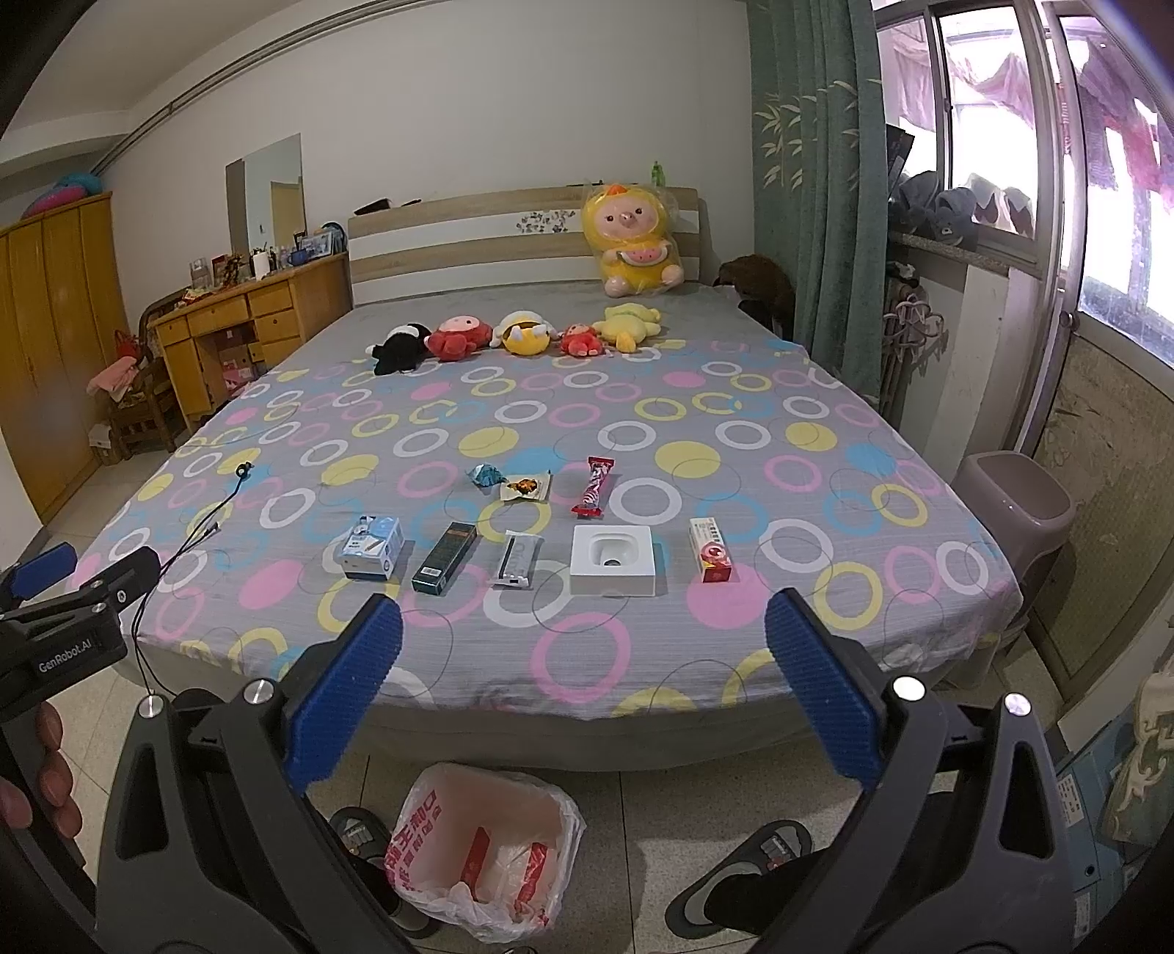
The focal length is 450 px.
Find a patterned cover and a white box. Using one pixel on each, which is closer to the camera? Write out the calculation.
Patterned cover: pixel (719, 419), depth ≈ 85.1 cm
White box: pixel (613, 561), depth ≈ 50.9 cm
Comparison: 50.9 < 85.1
Closer to the camera: white box
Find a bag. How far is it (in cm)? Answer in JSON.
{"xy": [483, 846], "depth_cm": 55.5}
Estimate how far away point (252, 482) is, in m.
0.714
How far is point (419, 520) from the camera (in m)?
0.618
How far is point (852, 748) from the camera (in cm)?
6.6
